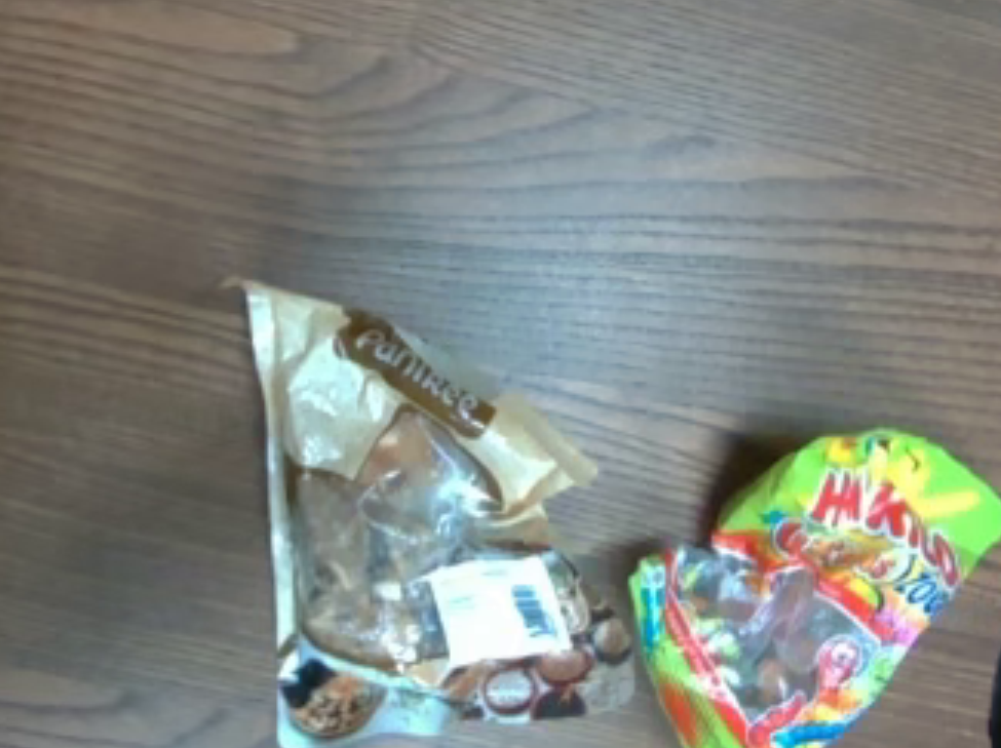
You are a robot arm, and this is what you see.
Would the packet at pixel (x=790, y=611) make it through a 21cm-wide passage?
=> yes
Could you tell me how long the packet at pixel (x=790, y=611) is in the real world in cm?
=> 15.5cm
What's the z-distance of the packet at pixel (x=790, y=611) from the camera in cm?
=> 40.0cm
